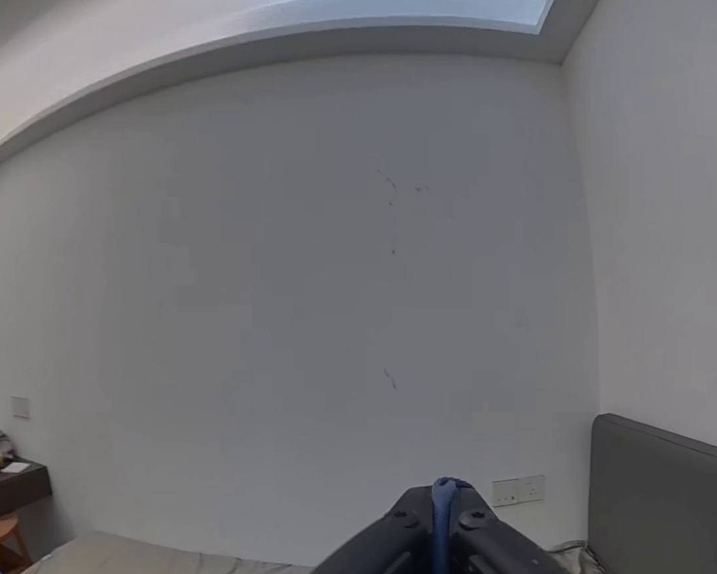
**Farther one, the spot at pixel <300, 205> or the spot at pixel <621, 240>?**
the spot at pixel <300, 205>

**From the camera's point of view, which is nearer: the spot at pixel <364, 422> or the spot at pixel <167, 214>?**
the spot at pixel <364, 422>

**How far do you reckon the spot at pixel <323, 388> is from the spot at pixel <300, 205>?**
approx. 23.3 in

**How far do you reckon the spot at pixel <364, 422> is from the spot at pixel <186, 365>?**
approx. 25.1 in

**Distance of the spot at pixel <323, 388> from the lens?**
approx. 44.4 in

